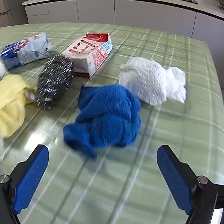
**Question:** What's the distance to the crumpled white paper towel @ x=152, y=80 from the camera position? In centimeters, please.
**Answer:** Approx. 16.6 centimeters.

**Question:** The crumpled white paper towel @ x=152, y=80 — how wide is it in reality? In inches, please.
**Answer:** Approx. 1.9 inches.

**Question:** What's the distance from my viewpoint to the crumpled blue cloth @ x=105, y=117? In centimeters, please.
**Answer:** Approx. 14.0 centimeters.

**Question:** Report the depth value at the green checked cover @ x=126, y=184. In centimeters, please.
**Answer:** Approx. 13.1 centimeters.

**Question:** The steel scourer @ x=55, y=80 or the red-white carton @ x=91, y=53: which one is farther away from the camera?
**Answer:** The red-white carton.

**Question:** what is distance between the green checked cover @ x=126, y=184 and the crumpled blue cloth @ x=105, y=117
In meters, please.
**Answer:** Approx. 0.066 meters.

